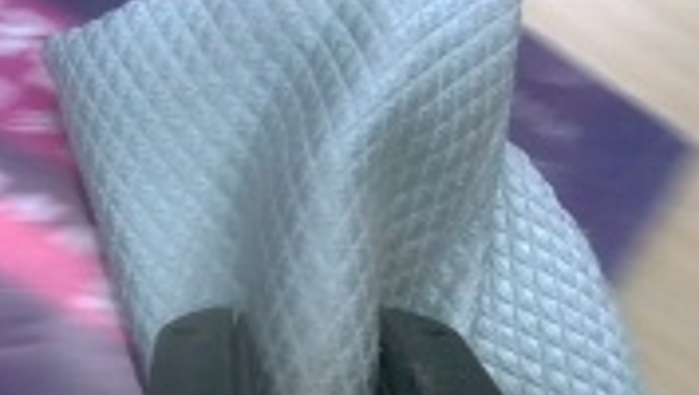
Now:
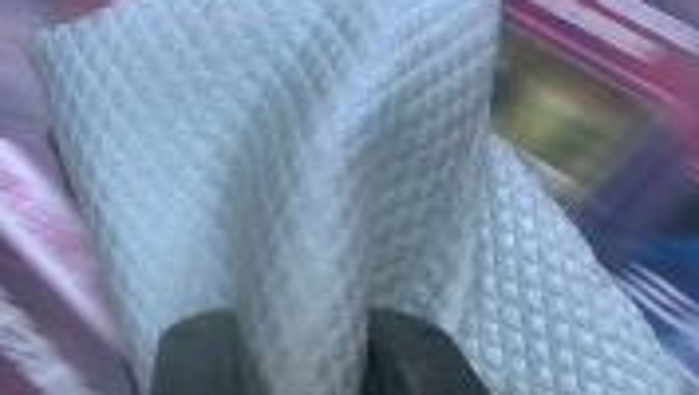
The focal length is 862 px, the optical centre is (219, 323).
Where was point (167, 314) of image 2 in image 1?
moved
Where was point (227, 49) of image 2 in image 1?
moved
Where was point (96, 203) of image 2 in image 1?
moved
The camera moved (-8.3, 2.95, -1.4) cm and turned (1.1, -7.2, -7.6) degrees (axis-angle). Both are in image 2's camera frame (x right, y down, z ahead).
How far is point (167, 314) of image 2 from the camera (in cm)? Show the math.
Same point in image 1: it moved, so can't triangulate
Depth by eye: about 9.6 cm
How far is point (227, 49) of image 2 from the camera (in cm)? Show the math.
Same point in image 1: it moved, so can't triangulate
Depth by eye: about 9.7 cm
